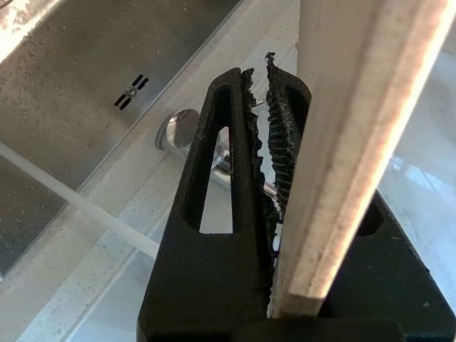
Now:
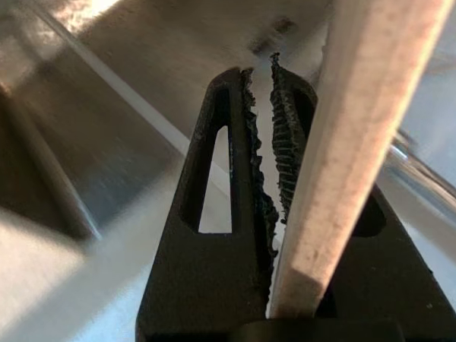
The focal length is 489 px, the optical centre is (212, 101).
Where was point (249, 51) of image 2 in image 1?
[115, 107]
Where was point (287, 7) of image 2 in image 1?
[141, 65]
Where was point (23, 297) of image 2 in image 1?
out of view
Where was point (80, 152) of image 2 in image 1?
out of view
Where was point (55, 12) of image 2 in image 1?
out of view
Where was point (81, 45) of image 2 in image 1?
out of view
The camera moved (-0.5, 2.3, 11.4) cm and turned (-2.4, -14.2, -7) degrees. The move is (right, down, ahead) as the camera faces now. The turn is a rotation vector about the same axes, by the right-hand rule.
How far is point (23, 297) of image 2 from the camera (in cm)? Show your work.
Same point in image 1: out of view, so can't triangulate
Depth ≈ 37.8 cm
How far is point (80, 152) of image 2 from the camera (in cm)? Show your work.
Same point in image 1: out of view, so can't triangulate
Depth ≈ 46.8 cm
